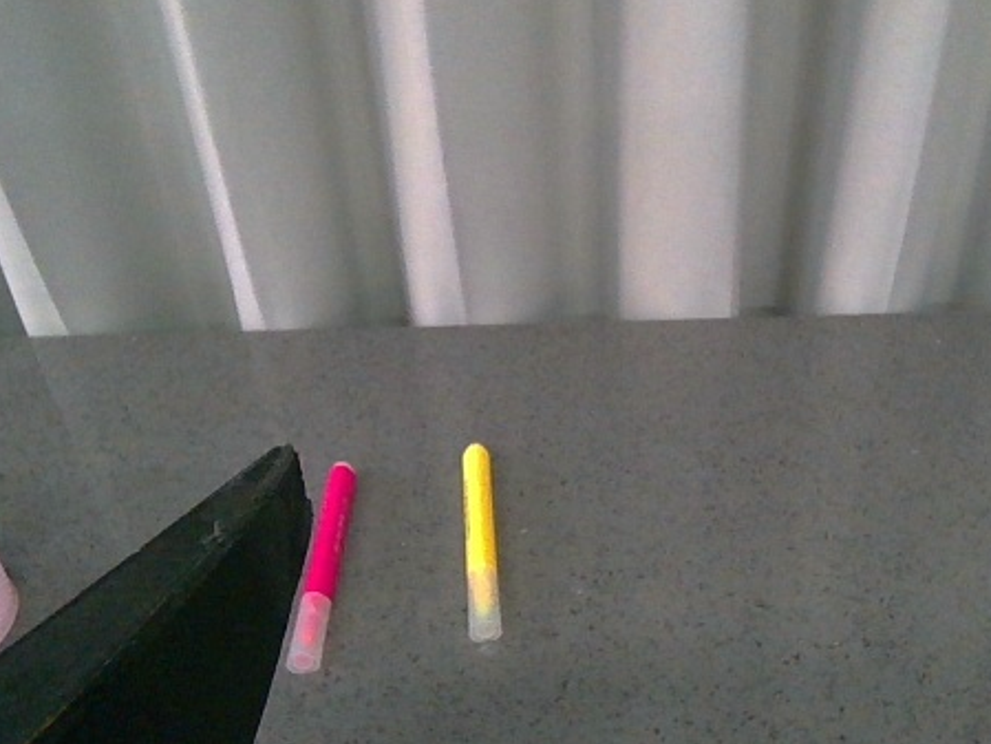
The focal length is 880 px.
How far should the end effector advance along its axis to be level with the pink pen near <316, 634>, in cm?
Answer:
about 20.0 cm
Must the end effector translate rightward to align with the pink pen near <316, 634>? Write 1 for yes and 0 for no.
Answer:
0
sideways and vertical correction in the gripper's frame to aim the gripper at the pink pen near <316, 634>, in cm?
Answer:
left 13.4 cm, then down 28.5 cm
